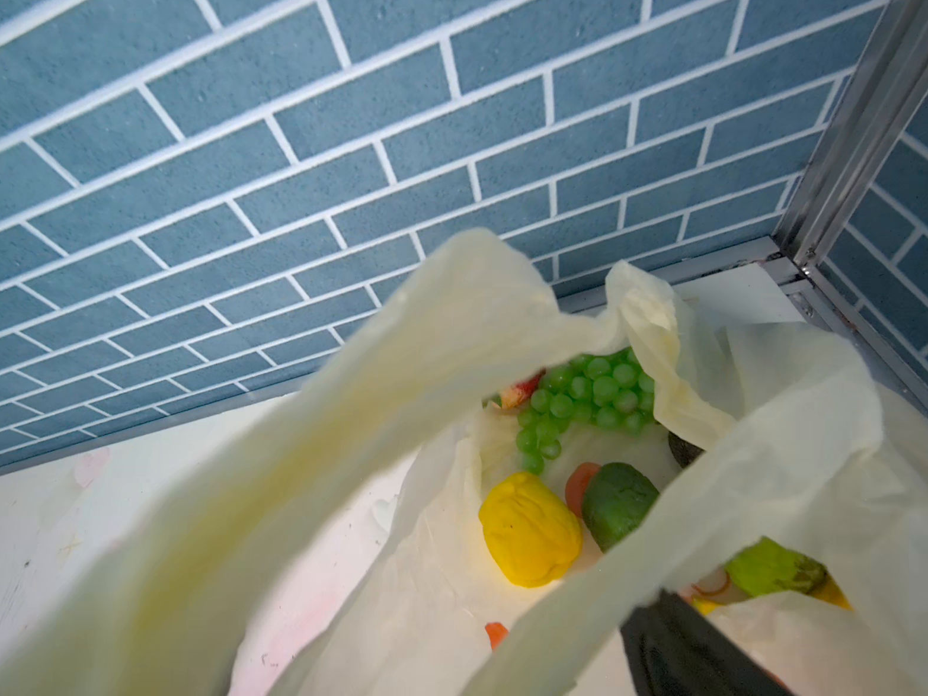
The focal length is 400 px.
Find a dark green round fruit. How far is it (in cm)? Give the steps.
Pixel: (619, 505)
Edge pixels: (589, 529), (641, 473)
Size in the image = √((641 - 589)² + (529 - 473)²) = 76 px
Physical size ≈ 5.5 cm
Depth = focal length × physical size / size in the image = 400 × 5.5 / 76 = 28.9 cm
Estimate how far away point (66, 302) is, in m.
0.380
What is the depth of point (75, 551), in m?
0.460
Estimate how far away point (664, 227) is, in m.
0.398
